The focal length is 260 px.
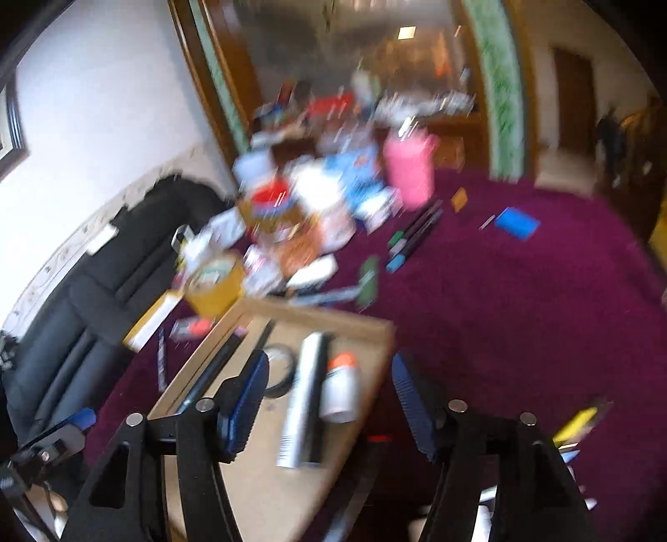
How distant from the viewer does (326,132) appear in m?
0.390

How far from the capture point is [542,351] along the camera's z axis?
195mm

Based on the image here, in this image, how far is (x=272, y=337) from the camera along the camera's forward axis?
302 mm

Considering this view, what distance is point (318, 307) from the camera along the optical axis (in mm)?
324

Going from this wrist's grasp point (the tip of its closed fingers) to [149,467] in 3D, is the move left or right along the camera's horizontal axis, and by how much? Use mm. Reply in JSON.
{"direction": "left", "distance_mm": 53}

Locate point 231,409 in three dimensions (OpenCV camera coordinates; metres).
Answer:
(-0.031, 0.040, 0.072)

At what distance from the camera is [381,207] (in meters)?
0.426

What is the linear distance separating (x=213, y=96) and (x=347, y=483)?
181.8cm

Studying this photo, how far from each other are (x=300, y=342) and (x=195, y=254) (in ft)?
2.441

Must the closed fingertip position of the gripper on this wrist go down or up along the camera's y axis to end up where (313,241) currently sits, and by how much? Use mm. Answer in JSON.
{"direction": "up", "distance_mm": 103}

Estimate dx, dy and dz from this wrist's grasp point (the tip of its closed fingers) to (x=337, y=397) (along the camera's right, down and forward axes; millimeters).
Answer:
(5, 56, 71)

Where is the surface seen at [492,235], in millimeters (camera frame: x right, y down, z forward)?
(264, -83, 349)

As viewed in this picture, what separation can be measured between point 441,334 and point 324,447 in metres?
0.164

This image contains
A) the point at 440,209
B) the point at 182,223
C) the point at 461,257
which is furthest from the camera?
the point at 182,223

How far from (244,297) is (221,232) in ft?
2.759

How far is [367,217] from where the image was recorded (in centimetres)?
42.4

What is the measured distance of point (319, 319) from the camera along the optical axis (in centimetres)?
27.1

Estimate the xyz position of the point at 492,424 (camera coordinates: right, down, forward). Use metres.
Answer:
(0.053, 0.045, 0.062)

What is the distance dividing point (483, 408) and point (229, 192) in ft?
6.273

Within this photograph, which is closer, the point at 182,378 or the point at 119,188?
the point at 182,378

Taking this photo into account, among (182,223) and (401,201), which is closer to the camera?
(401,201)

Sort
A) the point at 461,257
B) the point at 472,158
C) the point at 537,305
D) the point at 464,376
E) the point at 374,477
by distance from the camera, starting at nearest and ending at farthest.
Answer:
1. the point at 374,477
2. the point at 464,376
3. the point at 537,305
4. the point at 461,257
5. the point at 472,158

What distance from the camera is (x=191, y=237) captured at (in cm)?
92.1

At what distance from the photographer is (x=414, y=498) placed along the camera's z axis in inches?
5.60

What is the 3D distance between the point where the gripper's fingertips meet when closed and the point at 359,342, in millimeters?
136

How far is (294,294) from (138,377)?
0.944ft

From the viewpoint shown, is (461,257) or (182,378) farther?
(461,257)
